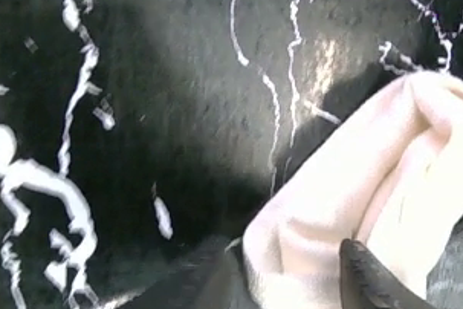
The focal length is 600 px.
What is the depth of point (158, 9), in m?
0.13
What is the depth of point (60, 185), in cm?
13.1
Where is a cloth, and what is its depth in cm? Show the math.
Location: (402, 169)
Edges: (308, 158), (429, 270)
Apparent size = √((429 - 308)² + (270 - 158)²) = 165 px
Actual size ≈ 4.1 cm
Depth = focal length × actual size / apparent size = 600 × 4.1 / 165 = 14.9 cm
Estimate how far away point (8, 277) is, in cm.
13.2
